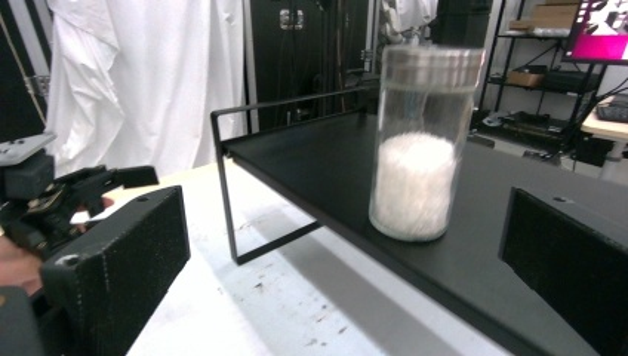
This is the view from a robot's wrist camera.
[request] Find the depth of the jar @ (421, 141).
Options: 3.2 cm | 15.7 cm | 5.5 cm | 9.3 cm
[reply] 15.7 cm
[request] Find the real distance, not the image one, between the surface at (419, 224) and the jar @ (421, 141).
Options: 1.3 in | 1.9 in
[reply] 1.9 in
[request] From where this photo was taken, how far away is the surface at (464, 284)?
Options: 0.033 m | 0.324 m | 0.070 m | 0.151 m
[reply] 0.151 m
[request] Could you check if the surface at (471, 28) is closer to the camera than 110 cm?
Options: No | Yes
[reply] No
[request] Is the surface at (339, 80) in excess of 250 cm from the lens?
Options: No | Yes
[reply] No
